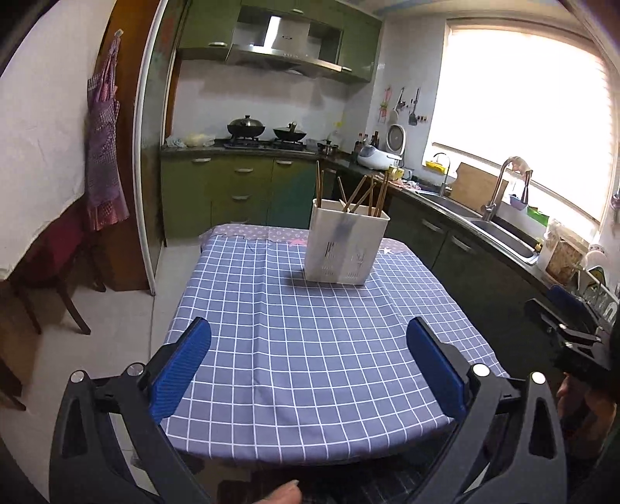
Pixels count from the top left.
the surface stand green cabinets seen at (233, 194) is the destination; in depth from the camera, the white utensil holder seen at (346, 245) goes farther
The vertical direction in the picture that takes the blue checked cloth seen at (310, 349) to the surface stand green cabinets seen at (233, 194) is up.
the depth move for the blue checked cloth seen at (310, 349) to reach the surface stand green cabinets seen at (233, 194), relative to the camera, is farther
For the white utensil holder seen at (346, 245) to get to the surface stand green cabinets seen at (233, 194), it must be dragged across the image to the left.
